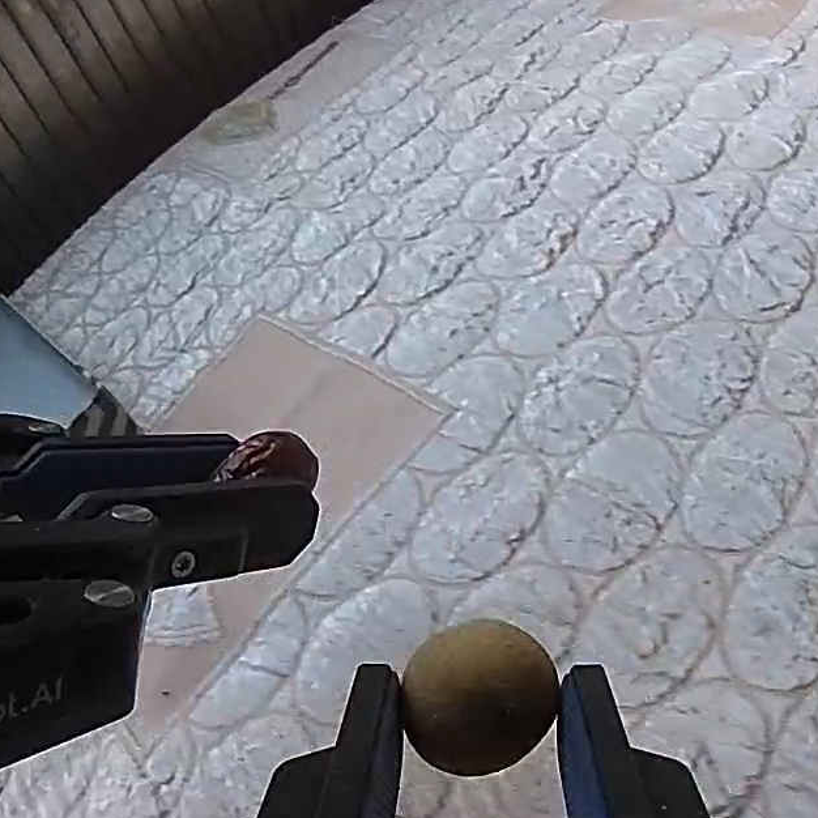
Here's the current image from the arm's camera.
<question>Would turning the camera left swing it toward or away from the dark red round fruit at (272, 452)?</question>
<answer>toward</answer>
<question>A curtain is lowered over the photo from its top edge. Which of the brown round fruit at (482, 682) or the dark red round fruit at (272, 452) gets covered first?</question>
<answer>the dark red round fruit</answer>
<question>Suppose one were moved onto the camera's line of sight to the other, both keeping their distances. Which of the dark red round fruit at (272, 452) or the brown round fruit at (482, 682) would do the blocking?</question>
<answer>the brown round fruit</answer>
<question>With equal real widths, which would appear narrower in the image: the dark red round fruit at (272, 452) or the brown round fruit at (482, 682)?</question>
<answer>the dark red round fruit</answer>
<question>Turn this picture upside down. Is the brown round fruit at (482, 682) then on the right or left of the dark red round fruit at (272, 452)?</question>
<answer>left</answer>
